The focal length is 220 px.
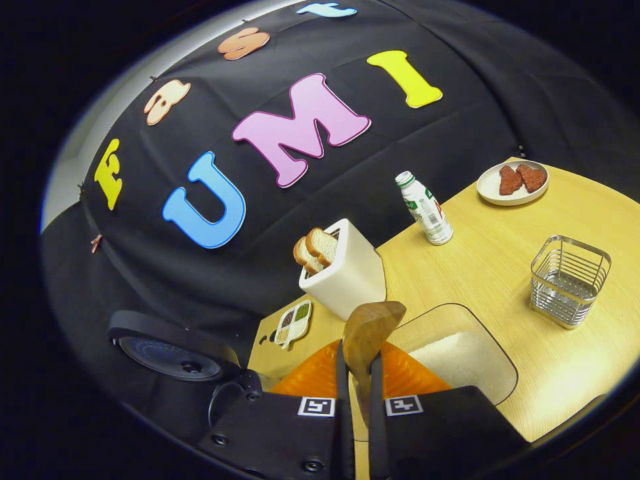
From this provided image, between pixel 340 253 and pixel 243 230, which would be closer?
pixel 340 253

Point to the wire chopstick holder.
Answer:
[569,280]

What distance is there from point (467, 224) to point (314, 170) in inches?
18.64

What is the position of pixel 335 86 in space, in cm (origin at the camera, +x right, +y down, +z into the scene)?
(2.0, -56.0, 51.6)

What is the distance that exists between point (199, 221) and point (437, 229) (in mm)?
758

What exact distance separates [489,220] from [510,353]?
0.352 meters

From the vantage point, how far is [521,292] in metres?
0.210

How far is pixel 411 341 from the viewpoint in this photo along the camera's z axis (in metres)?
0.296

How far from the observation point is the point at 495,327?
0.208 metres

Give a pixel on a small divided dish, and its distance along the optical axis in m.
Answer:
[293, 324], 0.592 m

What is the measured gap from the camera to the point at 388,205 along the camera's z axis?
0.668 metres

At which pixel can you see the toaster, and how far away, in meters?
[346,270], 0.390 meters

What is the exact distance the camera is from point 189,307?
78.7 cm

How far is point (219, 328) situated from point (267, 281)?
0.386m

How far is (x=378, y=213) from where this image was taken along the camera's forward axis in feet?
2.230

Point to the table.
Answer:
[503, 253]

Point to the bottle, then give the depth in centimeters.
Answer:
[425,208], 40.0 centimeters

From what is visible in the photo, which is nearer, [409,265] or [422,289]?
[422,289]

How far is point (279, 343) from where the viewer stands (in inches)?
21.56

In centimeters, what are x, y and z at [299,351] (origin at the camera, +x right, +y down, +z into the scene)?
(-6.5, 32.8, 48.9)

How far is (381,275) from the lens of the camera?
18.80 inches

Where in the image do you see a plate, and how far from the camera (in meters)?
[513, 183], 0.358 meters
